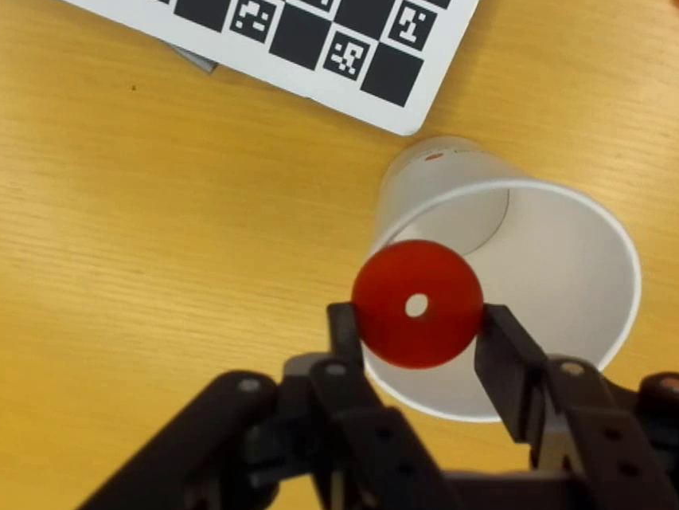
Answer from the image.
[INFO] camera range to the orange disc (inches): 6
